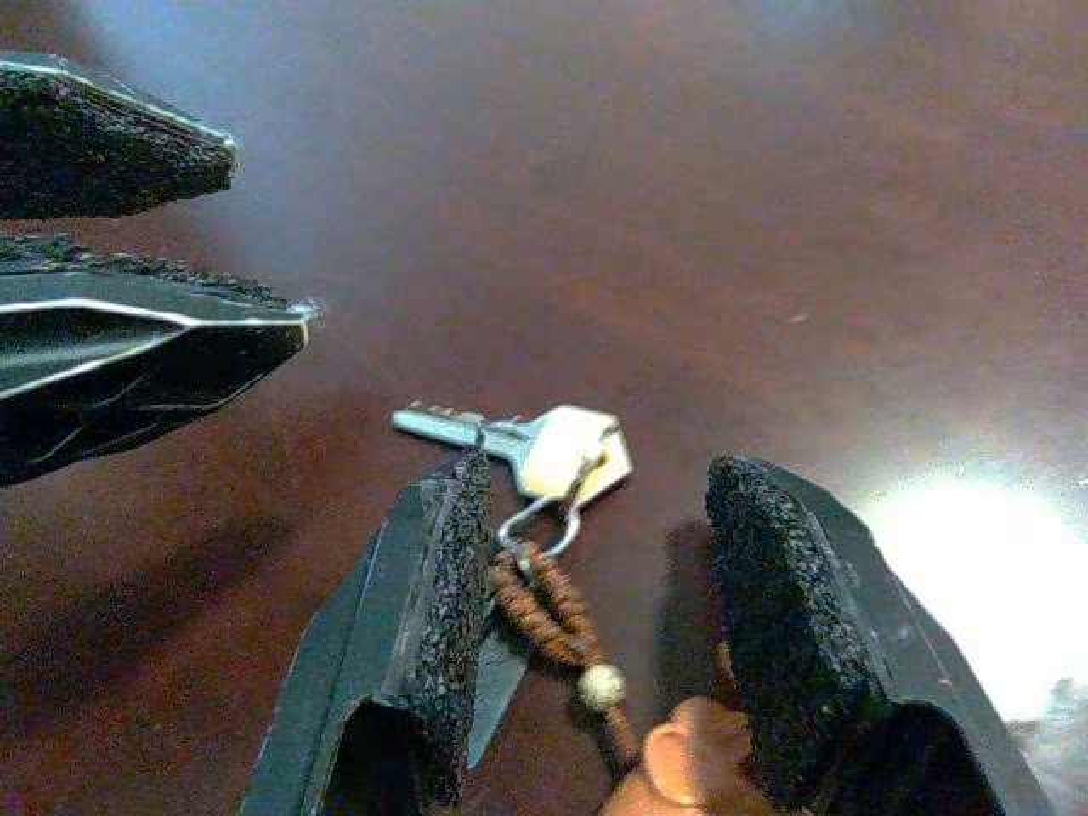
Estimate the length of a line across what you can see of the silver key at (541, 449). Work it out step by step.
True size ≈ 4.8 cm
Edge pixels: (393, 425), (631, 465)
Apparent size = √((631 − 393)² + (465 − 425)²) = 241 px
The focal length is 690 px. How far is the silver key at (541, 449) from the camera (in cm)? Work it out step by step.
Depth = focal length × true size ÷ apparent size = 690 × 4.8 ÷ 241 = 13.7 cm
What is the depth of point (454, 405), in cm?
13.7
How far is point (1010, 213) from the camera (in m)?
0.15
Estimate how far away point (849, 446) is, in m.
0.12
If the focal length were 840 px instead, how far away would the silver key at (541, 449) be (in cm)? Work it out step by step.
Depth = focal length × true size ÷ apparent size = 840 × 4.8 ÷ 241 = 16.7 cm
